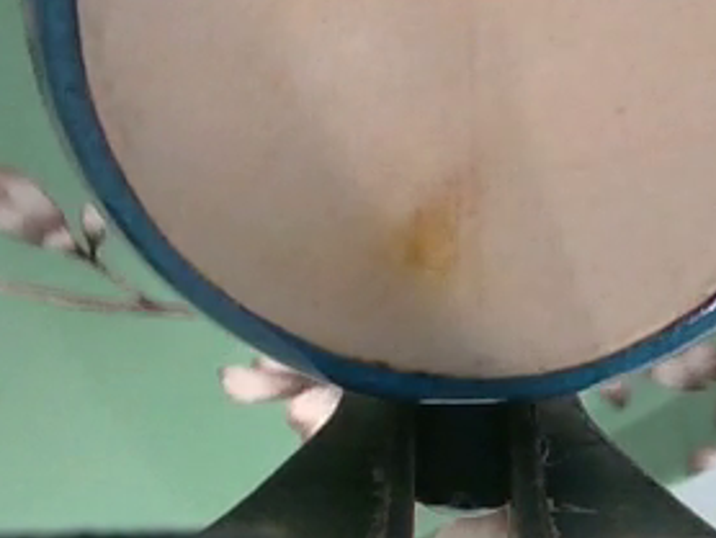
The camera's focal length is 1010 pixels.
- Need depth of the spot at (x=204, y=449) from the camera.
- 24.1 cm
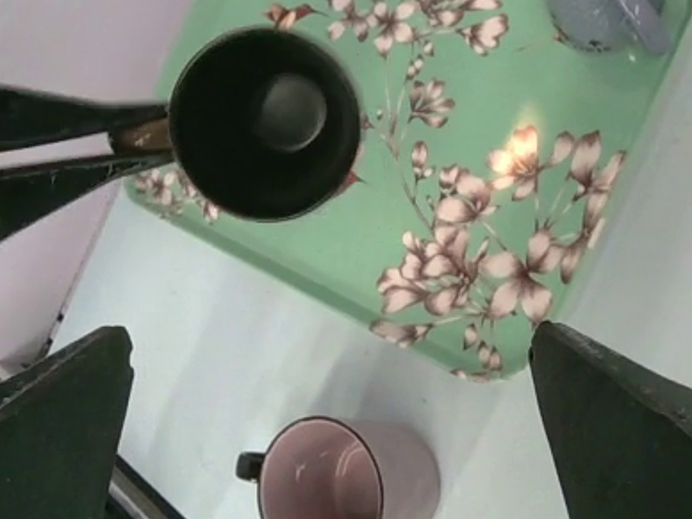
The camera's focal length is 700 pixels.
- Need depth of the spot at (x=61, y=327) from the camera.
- 70.5 cm
